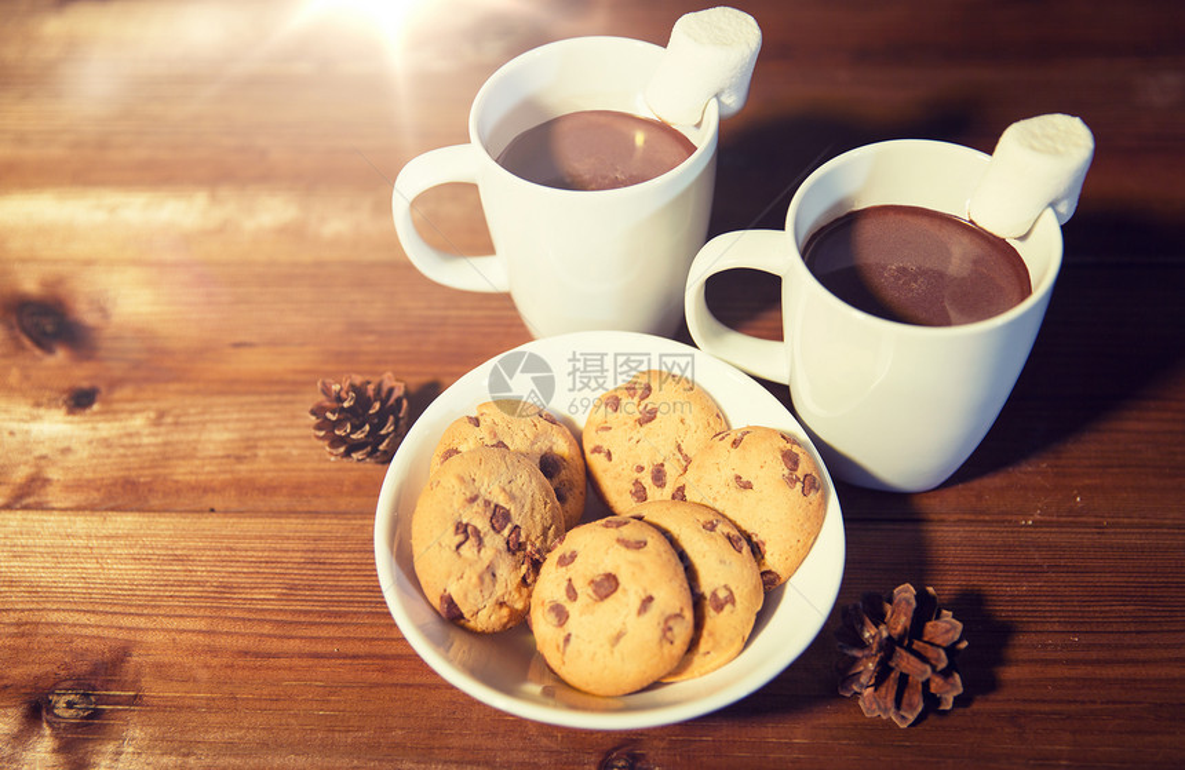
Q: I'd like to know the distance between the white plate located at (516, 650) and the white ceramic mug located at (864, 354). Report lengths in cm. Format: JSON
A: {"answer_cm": 14.9}
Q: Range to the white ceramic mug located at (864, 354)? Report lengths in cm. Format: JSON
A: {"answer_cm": 32.3}
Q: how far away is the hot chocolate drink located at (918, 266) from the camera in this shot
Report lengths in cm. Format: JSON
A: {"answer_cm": 35.4}
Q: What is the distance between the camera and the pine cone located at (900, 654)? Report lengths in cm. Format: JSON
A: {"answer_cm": 33.2}
